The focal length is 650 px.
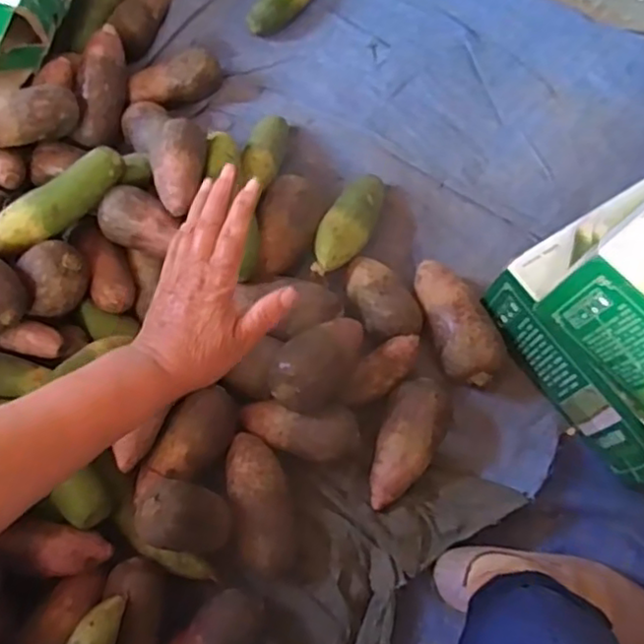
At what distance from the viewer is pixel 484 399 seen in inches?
33.83

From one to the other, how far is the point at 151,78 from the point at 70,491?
61.3 cm

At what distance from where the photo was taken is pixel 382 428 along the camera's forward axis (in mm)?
783

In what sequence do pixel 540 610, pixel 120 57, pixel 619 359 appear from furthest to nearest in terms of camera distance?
pixel 120 57
pixel 619 359
pixel 540 610

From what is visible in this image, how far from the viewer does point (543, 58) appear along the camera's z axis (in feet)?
3.41

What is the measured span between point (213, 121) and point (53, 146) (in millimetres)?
244

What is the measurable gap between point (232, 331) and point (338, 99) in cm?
67.2

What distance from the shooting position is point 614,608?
0.71 m

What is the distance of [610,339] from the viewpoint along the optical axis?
676mm

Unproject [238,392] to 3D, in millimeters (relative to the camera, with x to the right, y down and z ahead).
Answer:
(-103, 84, 768)

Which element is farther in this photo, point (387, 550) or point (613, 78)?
point (613, 78)

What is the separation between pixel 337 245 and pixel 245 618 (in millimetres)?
450

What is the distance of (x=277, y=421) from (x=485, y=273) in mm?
341

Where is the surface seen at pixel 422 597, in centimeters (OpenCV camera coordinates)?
(10.4, 30.2, 74.2)

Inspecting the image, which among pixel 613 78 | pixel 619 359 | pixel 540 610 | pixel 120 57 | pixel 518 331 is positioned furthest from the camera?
pixel 613 78

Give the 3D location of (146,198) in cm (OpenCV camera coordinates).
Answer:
(-22.5, -15.5, 79.9)

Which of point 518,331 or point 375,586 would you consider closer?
point 375,586

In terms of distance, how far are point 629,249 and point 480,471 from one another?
312 mm

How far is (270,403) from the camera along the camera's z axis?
2.544ft

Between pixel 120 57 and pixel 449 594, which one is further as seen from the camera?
pixel 120 57

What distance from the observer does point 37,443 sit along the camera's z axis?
1.177 ft

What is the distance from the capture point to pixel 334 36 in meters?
1.06

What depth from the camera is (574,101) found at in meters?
0.99
